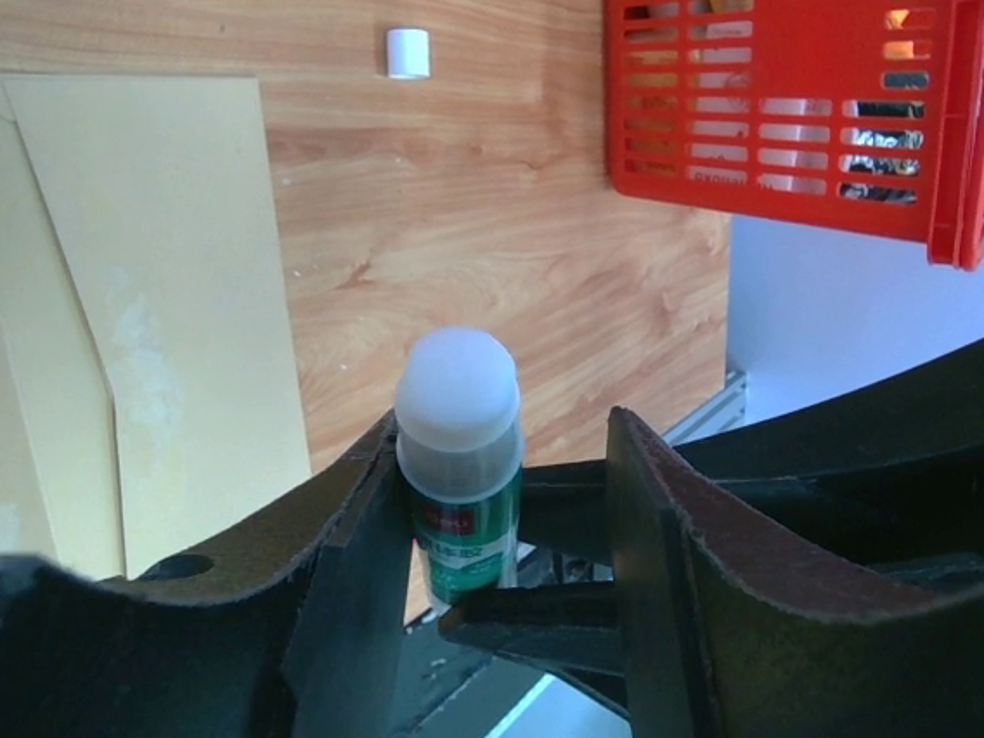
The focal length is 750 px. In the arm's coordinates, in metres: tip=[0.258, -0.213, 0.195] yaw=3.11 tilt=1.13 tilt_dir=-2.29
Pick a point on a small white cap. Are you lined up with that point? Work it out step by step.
Small white cap: pixel (409, 49)
Spot straight below the gripper: (74, 333)
Offset right in the picture ~ 0.148 m
Offset up in the picture ~ 0.123 m
Picture right, in the arm's axes = (cos(yaw), sin(yaw)) = (cos(3.11), sin(3.11)) = (-1.000, 0.032)
Picture up, in the arm's axes = (-sin(yaw), cos(yaw)) = (-0.032, -1.000)
Move = offset right * picture right + offset up * picture up = 0.148 * (-1.000, 0.032) + 0.123 * (-0.032, -1.000) = (-0.152, -0.118) m
Target = tip + move = (0.258, -0.213) + (-0.152, -0.118) = (0.106, -0.331) m
Distance to move = sqrt((-0.152)**2 + (-0.118)**2) = 0.192 m
Lined up (within 0.02 m)? 0.192 >= 0.02, so no
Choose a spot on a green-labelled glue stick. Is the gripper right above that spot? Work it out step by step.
Green-labelled glue stick: pixel (459, 461)
Spot straight below the gripper: (74, 333)
Offset right in the picture ~ -0.036 m (measured parallel to the ground, though from here the point appears right of the landing spot)
Offset up in the picture ~ 0.003 m
Picture right, in the arm's axes = (cos(yaw), sin(yaw)) = (cos(3.11), sin(3.11)) = (-1.000, 0.032)
Picture up, in the arm's axes = (-sin(yaw), cos(yaw)) = (-0.032, -1.000)
Move = offset right * picture right + offset up * picture up = -0.036 * (-1.000, 0.032) + 0.003 * (-0.032, -1.000) = (0.036, -0.004) m
Target = tip + move = (0.258, -0.213) + (0.036, -0.004) = (0.294, -0.217) m
Distance to move = sqrt(0.036**2 + (-0.004)**2) = 0.036 m
Lined up (within 0.02 m)? 0.036 >= 0.02, so no
